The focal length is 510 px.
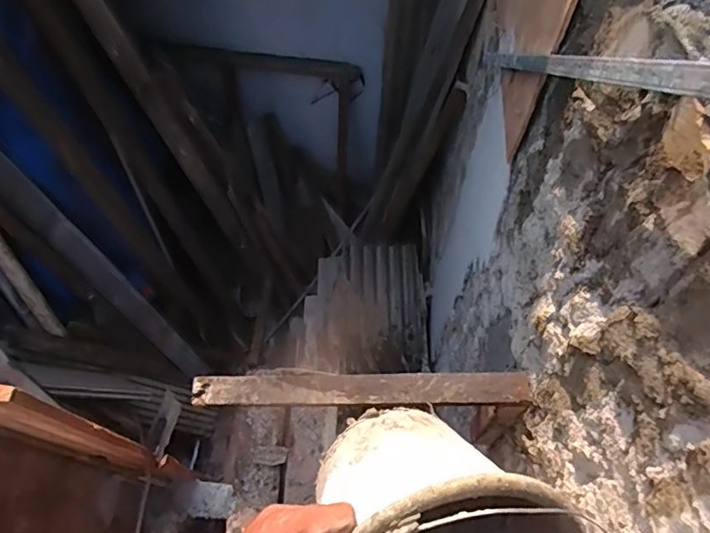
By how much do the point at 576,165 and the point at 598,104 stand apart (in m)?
0.113

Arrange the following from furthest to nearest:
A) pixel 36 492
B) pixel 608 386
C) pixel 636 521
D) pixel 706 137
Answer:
1. pixel 36 492
2. pixel 608 386
3. pixel 636 521
4. pixel 706 137

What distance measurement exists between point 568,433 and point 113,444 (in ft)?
2.529

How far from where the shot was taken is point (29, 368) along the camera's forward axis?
7.507 feet

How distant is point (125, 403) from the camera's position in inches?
96.93

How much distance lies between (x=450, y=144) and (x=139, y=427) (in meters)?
2.031

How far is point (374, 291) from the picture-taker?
2.884 metres

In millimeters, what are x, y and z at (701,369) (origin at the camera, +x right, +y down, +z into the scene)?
(354, 105, 525)

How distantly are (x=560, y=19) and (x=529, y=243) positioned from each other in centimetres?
43.7

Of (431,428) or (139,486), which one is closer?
(431,428)

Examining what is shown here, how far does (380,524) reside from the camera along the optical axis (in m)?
0.368

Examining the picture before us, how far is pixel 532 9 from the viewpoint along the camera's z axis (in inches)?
45.01

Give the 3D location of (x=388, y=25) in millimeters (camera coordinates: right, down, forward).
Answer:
(169, -1228, 2621)

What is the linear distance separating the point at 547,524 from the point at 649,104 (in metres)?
0.523

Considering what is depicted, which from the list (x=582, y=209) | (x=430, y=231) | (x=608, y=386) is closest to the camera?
(x=608, y=386)

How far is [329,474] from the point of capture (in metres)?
0.504

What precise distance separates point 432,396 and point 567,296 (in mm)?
317

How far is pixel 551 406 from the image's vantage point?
948 millimetres

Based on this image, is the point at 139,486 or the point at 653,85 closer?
the point at 653,85

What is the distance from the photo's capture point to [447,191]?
2.503 meters

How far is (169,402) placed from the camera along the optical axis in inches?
103.23

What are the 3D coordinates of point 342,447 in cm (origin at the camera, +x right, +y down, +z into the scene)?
(-1.2, 18.1, 51.6)

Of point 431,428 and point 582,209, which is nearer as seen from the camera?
point 431,428
